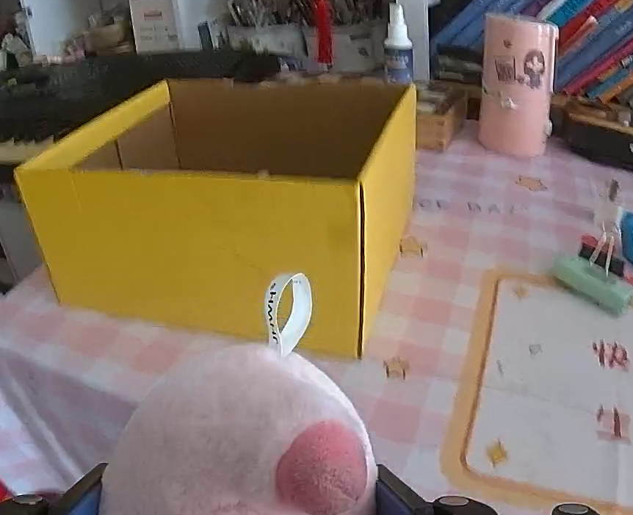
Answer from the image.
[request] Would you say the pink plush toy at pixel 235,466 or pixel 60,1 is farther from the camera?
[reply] pixel 60,1
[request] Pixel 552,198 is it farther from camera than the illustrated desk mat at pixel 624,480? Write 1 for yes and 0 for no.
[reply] 1
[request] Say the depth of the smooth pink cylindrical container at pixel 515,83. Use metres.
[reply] 0.577 m
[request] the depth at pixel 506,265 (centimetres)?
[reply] 42.8 cm
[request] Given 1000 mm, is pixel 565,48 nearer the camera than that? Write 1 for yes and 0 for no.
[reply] 1
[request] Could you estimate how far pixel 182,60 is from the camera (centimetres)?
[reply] 85.0 cm
